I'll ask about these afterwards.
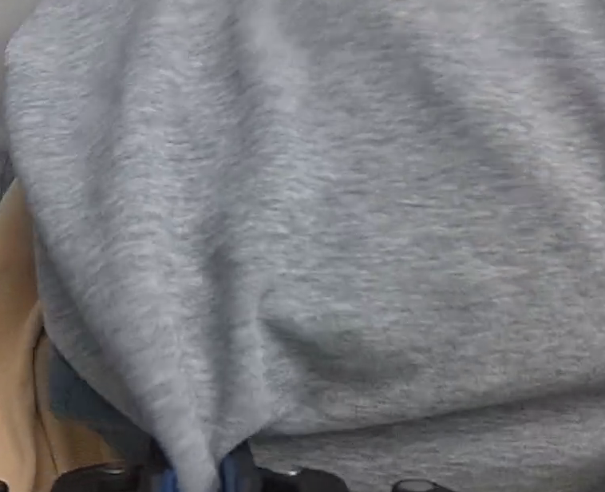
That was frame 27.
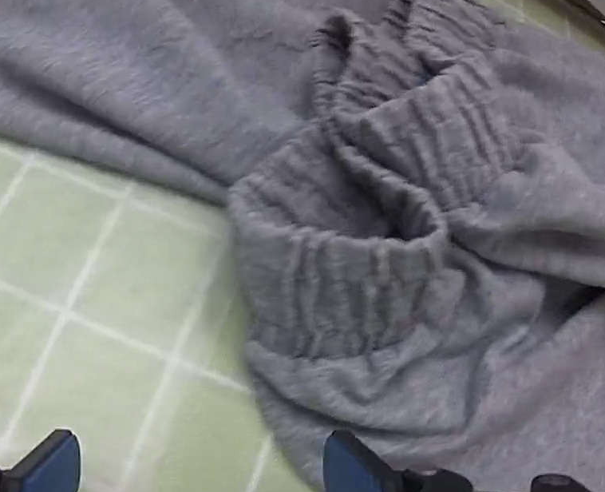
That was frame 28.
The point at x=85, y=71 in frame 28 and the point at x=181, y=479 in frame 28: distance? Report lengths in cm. 14.7
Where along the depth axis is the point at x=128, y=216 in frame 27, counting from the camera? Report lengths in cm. 13.8
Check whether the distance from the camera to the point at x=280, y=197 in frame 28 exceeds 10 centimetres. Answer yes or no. yes
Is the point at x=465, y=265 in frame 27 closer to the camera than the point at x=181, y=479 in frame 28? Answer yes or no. yes
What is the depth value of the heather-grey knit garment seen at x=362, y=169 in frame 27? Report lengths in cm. 14.6
